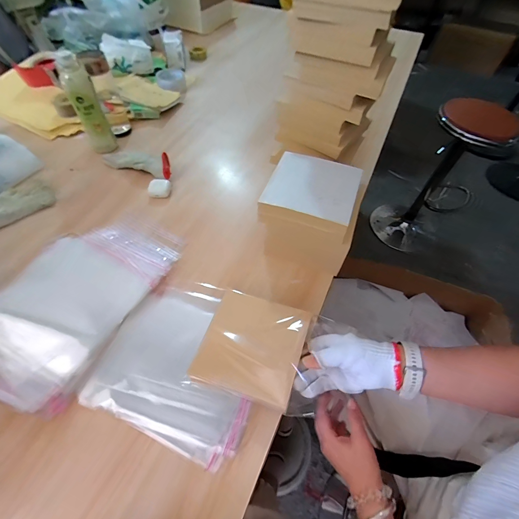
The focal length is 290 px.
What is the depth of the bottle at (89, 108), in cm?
67.8
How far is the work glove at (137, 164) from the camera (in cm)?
70.0
